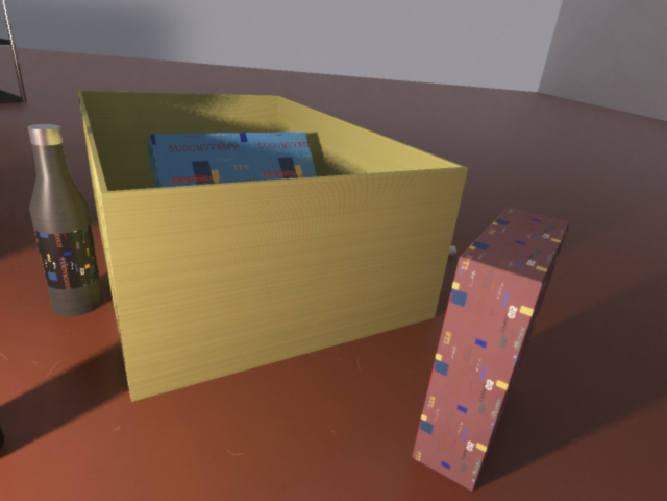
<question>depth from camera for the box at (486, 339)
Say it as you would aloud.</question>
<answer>Thirty-three centimetres.</answer>
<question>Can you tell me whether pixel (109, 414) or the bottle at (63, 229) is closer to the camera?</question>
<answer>Pixel (109, 414).</answer>
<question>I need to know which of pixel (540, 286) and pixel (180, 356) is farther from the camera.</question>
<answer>Pixel (180, 356).</answer>
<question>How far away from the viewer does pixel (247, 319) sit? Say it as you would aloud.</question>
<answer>Forty-seven centimetres.</answer>
